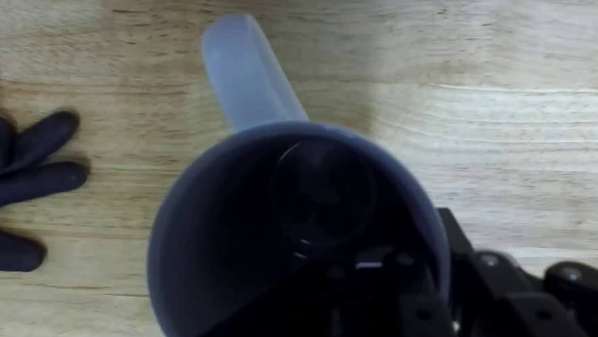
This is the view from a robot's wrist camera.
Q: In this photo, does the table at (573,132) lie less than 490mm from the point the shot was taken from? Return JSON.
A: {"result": true}
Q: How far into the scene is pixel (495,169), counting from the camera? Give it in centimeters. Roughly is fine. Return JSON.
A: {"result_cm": 30}
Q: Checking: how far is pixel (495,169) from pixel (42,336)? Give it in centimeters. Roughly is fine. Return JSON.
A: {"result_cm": 35}
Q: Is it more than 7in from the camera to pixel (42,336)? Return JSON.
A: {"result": true}
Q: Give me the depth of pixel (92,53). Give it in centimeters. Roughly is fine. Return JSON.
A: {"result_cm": 33}
